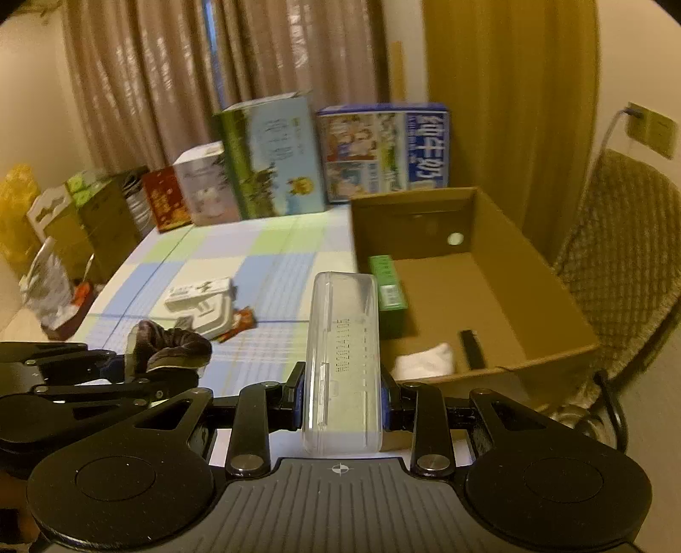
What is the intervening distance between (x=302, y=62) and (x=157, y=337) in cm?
146.2

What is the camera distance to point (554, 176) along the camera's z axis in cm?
70.6

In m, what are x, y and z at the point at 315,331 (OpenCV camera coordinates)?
(-0.009, 0.014, 0.123)

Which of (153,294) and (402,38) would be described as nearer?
(153,294)

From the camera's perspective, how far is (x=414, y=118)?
57.1 cm

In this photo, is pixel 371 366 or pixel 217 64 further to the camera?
pixel 217 64

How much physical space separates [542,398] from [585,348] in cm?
7.3

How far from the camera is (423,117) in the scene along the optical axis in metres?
0.566

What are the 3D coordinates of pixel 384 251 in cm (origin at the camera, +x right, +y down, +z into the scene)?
(7.7, -7.2, 53.3)

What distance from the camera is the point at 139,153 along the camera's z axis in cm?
145.7

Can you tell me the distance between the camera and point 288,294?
1.698ft

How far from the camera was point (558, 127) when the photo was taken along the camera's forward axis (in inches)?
24.08

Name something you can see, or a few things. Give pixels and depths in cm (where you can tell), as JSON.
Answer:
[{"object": "scrunchie", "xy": [170, 347], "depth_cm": 18.5}, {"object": "open cardboard box", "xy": [489, 255], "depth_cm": 45.7}, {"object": "white cloth", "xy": [425, 362], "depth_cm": 33.3}, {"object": "black stick", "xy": [471, 348], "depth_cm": 38.2}, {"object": "clear plastic case", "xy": [344, 365]}, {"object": "green packet", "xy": [387, 289], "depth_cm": 40.9}]

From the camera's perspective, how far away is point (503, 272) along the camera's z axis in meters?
0.416

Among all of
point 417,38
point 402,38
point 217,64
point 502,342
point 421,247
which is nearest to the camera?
point 502,342

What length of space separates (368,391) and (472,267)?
0.463m

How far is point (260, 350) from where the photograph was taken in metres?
0.434

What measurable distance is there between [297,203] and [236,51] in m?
1.098
